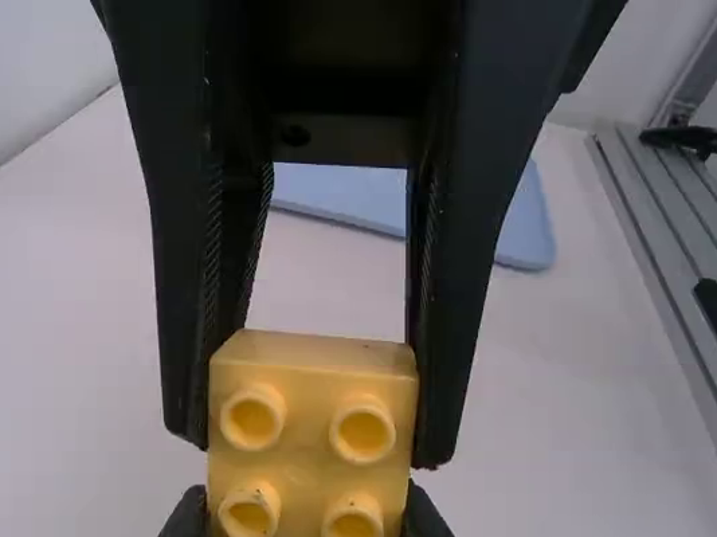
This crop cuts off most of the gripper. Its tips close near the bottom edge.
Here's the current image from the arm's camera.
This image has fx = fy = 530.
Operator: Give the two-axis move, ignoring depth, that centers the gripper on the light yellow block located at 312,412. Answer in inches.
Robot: right 0.0 in and up 1.1 in
